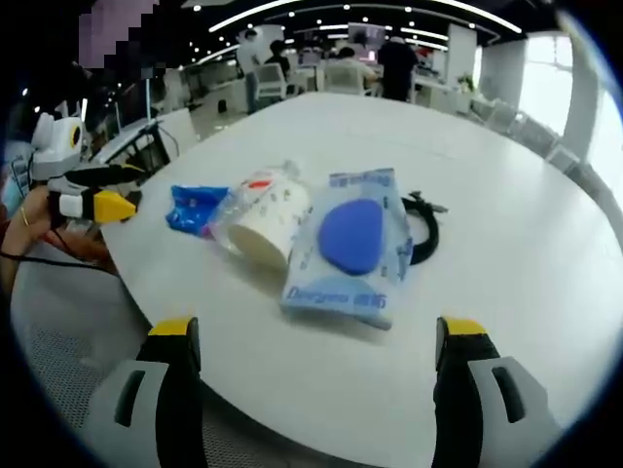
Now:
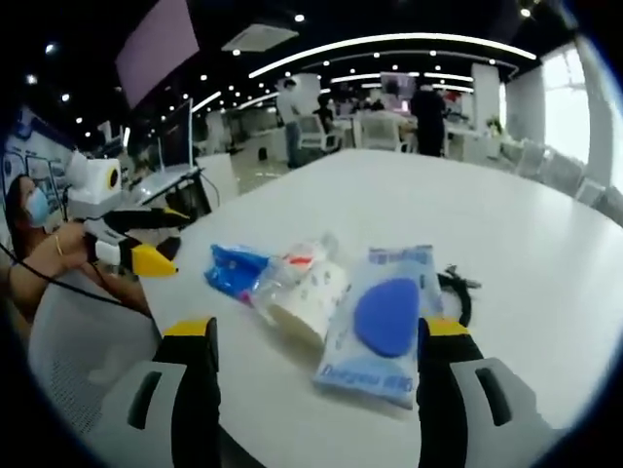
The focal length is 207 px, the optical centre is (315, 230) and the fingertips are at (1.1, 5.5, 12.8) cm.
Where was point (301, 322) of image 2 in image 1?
[261, 238]
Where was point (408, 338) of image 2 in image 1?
[375, 256]
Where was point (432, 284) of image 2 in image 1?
[396, 204]
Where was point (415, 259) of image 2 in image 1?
[377, 182]
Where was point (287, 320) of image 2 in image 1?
[248, 241]
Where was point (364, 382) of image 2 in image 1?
[334, 301]
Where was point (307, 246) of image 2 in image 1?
[266, 171]
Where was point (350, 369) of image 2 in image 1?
[318, 289]
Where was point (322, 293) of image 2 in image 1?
[282, 210]
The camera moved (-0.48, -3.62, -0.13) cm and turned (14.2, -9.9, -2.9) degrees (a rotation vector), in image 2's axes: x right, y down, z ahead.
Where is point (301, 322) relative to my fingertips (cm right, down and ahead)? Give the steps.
Same point in image 1: (261, 238)
Lens distortion: too large to triangulate
Estimated depth ≈ 18.5 cm
Right of the camera ≈ -1.4 cm
Down from the camera ≈ 8.9 cm
From the fingertips = (right, down, depth) - fingertips = (-1.4, 8.9, 18.5) - (1.1, 5.5, 12.8) = (-2.5, 3.4, 5.7) cm
Between the fingers? no
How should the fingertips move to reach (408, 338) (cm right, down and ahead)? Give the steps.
Same point in image 1: (375, 256)
Lens distortion: too large to triangulate
Estimated depth ≈ 17.9 cm
Right of the camera ≈ 9.7 cm
Down from the camera ≈ 11.4 cm
From the fingertips = (right, down, depth) - fingertips = (9.7, 11.4, 17.9) - (1.1, 5.5, 12.8) = (8.6, 5.9, 5.1) cm
Between the fingers? no
